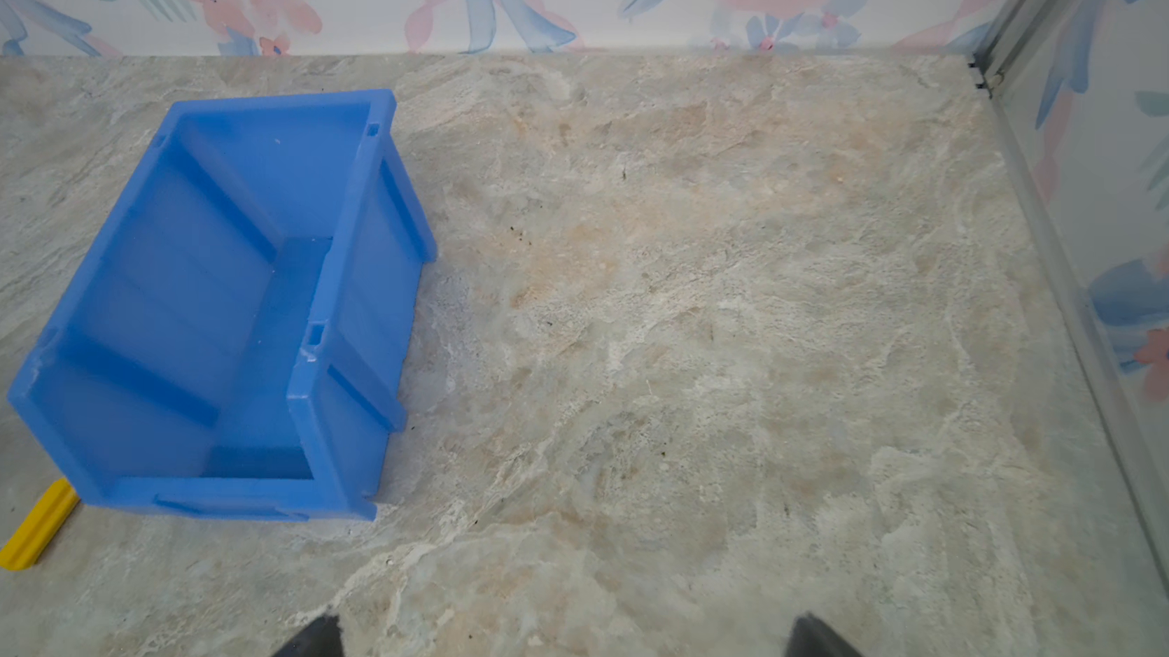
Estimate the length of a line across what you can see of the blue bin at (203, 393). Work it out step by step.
True size ≈ 24.9 cm
Opposite edges: (187, 515), (264, 98)
Size in pixels = √((264 - 187)² + (515 - 98)²) = 424 px
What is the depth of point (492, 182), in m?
0.418
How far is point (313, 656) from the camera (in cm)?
8.2
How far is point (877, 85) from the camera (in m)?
0.440
